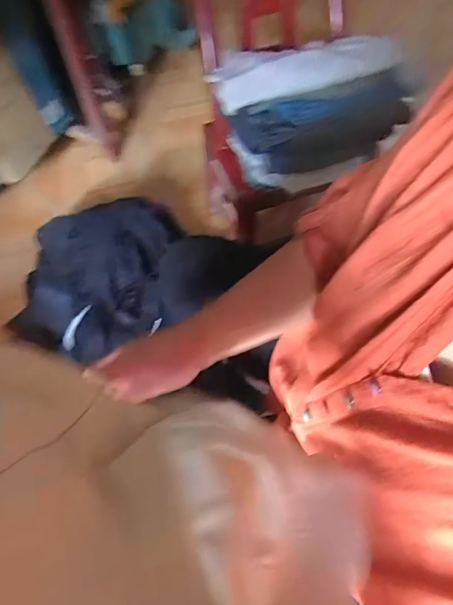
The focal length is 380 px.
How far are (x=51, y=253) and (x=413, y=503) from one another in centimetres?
101.2

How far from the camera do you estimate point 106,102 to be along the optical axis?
145.3 cm

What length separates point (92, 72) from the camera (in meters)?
1.38

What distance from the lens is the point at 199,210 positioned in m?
1.38

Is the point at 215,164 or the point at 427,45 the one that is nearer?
the point at 427,45

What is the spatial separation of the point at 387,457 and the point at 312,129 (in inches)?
28.30

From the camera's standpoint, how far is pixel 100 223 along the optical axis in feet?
2.96

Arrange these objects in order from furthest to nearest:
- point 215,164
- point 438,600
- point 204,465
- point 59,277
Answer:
point 215,164 → point 59,277 → point 438,600 → point 204,465

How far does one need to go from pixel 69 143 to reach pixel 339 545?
4.808 feet

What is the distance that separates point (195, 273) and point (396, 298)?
1.277 ft

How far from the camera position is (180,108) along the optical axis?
1608mm

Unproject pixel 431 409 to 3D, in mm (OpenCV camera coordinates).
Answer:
(134, 70, 250)

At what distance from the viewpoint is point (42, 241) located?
1067mm

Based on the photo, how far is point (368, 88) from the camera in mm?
795

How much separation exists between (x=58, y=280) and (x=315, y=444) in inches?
31.91

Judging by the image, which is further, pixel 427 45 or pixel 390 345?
pixel 427 45

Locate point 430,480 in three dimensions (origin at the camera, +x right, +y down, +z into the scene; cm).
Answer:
(13.2, 11.5, 24.8)

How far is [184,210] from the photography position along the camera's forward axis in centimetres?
135.6

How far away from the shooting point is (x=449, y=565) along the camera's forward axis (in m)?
0.22

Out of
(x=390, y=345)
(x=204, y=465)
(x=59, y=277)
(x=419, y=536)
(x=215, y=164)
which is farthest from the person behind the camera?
(x=215, y=164)

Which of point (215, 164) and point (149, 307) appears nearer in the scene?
point (149, 307)

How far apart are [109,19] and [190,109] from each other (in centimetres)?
43.3

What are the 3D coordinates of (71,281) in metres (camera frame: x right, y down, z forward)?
(-0.390, -0.052, 0.965)
